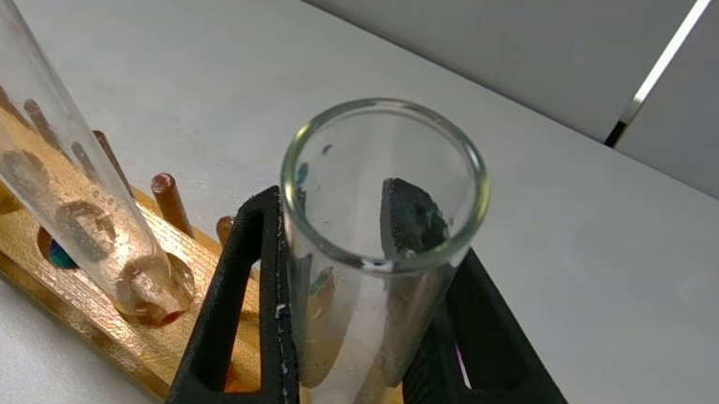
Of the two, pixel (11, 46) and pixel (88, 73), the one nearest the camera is pixel (11, 46).
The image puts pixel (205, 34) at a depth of 338 millimeters.
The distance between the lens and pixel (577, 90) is 298 millimeters.
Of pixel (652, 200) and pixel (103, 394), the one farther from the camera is pixel (652, 200).
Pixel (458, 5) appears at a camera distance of 302 millimeters.
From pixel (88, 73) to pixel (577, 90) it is 247 millimeters.
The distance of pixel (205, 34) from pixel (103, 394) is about 205 millimeters.
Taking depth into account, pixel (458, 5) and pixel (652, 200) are 128 millimeters apart.
